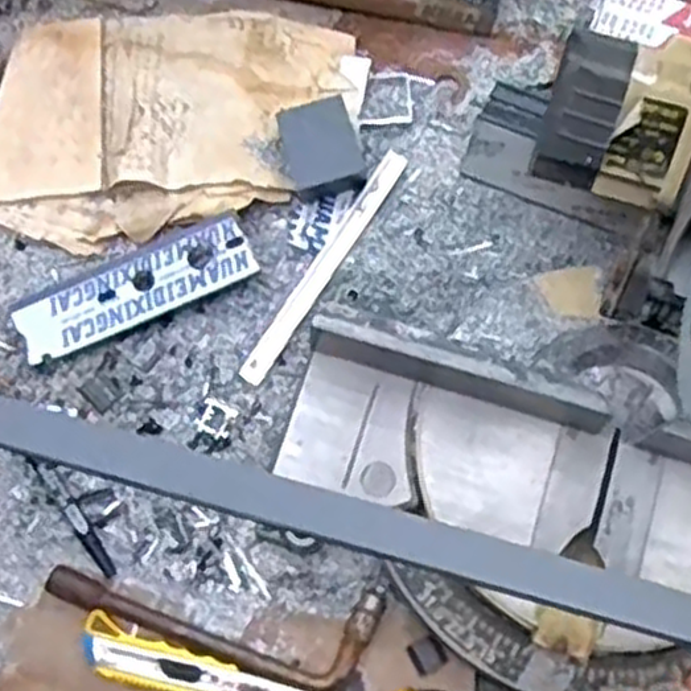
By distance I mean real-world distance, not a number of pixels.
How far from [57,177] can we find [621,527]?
22.30 inches

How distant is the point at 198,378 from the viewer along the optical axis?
32.23 inches

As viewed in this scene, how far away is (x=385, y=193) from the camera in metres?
0.853

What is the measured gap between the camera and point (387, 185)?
0.855 metres

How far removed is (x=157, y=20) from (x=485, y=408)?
480 millimetres

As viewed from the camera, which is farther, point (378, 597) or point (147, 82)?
point (147, 82)

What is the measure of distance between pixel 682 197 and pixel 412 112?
11.62 inches

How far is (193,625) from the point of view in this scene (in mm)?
760

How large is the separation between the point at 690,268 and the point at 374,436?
25.2cm

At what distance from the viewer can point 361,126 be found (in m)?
0.864

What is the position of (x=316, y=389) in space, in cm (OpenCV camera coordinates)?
(-2.2, 3.3, 72.3)

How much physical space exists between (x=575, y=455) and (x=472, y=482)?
80 mm

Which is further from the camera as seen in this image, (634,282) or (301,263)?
(301,263)

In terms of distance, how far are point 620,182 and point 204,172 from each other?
0.368 meters

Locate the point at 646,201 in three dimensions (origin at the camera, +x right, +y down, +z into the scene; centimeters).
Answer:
(21.0, -10.0, 67.3)

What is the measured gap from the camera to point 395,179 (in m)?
0.858

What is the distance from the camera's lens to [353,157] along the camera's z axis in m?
0.854

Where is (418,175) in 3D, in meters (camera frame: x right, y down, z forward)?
(0.065, -0.152, 0.861)

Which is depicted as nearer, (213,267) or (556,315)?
(556,315)

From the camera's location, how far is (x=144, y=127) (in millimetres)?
871

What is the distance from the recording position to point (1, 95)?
897 mm
